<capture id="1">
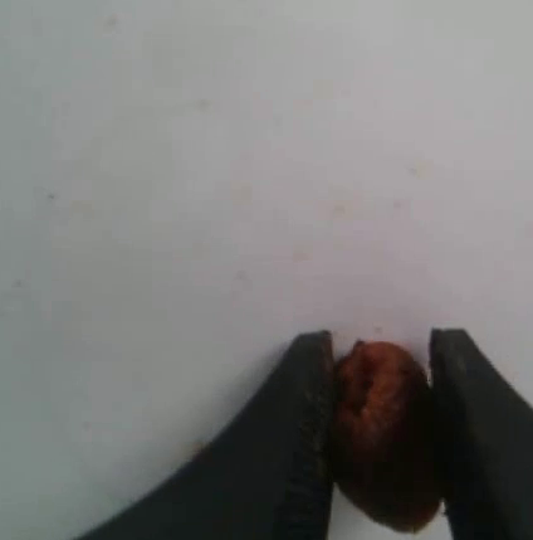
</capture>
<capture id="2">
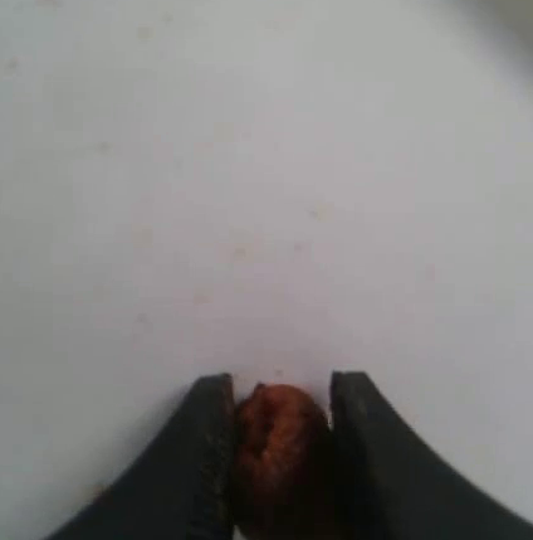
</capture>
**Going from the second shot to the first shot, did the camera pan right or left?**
left

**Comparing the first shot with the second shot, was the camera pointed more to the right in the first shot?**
no

